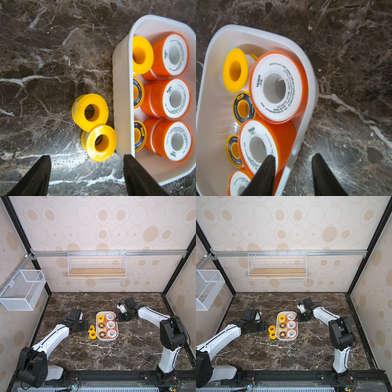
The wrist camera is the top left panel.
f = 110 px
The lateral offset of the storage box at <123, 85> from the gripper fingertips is 5.7cm to the right.
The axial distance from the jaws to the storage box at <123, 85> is 9.8cm.
